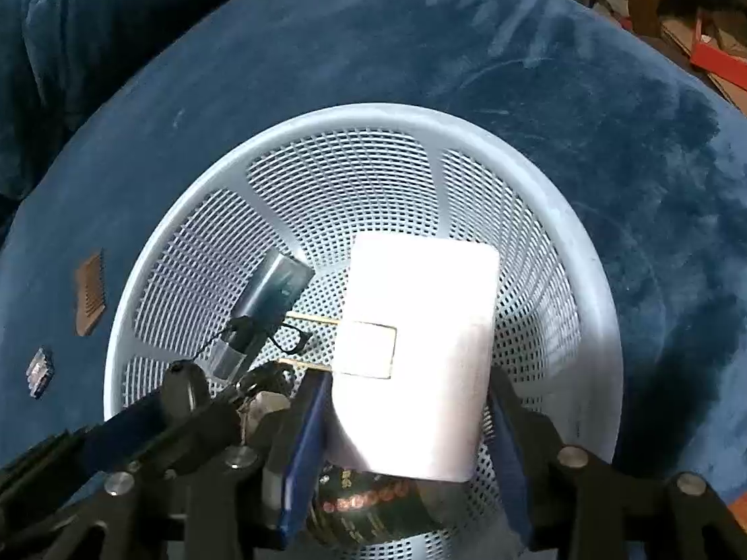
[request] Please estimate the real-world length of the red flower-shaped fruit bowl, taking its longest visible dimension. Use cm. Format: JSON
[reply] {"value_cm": null}
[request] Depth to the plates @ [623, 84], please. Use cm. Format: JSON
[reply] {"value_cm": null}
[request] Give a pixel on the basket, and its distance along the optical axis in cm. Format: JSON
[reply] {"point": [535, 179], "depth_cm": 15}
